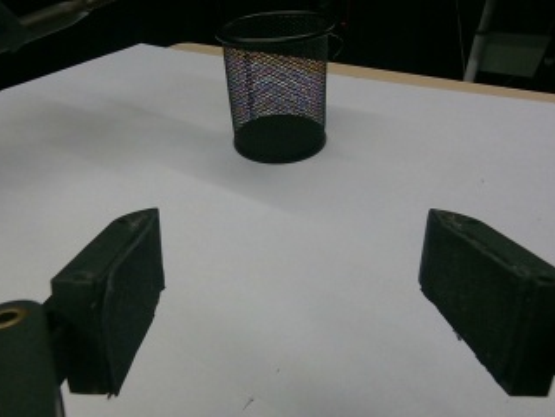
Straight-line distance, the cup at column 278, row 84 to point column 491, row 75: 67.7 inches.
The additional distance from the camera to point column 229, row 235, beyond point column 321, row 384, is 3.1 inches.
The cup at column 278, row 84 sits 10.7 inches from the camera.
In the real scene, point column 321, row 384 and point column 16, row 287 are separated by 7.3 inches, point to point.
